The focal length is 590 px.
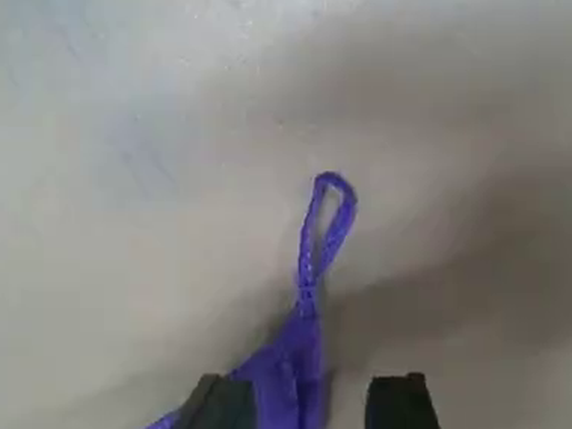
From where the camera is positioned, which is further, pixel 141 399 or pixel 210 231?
pixel 141 399

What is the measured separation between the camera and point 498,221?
6.63 inches

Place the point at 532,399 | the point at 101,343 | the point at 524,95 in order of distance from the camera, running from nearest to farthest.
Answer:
the point at 524,95 → the point at 532,399 → the point at 101,343

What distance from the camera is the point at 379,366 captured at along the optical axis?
0.190 metres

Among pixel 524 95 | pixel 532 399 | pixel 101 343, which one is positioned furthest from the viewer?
pixel 101 343

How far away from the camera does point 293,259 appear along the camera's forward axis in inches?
7.27

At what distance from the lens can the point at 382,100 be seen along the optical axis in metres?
0.165

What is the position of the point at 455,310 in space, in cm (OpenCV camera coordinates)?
(5.3, 3.0, 17.9)

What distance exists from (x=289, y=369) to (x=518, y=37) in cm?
12.2

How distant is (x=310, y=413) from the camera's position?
0.644 ft

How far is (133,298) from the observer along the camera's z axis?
0.656 ft

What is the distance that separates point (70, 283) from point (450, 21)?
14.7 cm

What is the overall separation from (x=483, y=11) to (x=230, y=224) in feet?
0.318

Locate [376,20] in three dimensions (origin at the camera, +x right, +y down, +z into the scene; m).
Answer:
(0.025, -0.054, 0.160)

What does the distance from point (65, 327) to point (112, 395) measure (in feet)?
0.096

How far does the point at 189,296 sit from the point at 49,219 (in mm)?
52

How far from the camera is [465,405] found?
0.187 meters

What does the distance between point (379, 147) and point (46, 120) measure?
103 mm

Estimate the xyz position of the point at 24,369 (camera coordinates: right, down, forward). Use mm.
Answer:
(-92, 55, 217)

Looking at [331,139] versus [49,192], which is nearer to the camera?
[331,139]

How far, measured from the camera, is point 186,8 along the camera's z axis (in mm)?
169

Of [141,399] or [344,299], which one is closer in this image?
[344,299]

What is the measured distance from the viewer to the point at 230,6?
167mm
